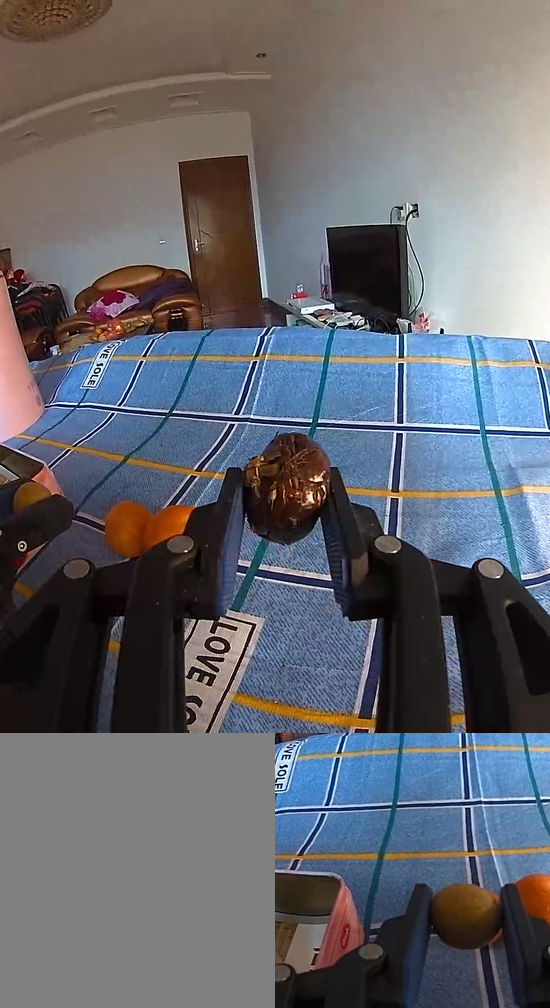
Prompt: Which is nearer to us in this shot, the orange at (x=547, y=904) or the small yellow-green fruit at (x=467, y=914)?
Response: small yellow-green fruit

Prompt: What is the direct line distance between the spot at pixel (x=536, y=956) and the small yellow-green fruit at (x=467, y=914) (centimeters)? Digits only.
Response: 3.4

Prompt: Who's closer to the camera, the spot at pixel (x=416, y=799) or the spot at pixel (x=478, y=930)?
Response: spot at pixel (x=478, y=930)

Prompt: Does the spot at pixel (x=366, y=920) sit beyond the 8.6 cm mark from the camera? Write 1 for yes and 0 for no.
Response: 1

